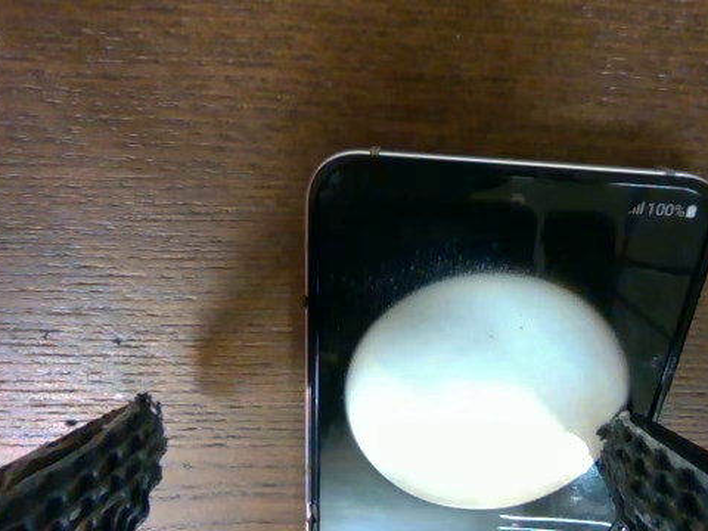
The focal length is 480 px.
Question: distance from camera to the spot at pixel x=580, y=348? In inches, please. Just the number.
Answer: 3.5

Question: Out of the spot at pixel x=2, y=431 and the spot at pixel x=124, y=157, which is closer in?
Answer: spot at pixel x=124, y=157

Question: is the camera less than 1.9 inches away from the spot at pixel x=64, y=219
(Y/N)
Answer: N

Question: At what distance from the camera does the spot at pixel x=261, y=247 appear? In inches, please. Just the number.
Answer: 3.8

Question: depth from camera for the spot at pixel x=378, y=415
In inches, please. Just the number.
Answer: 3.8

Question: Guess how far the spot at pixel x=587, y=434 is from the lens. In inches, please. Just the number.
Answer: 3.7

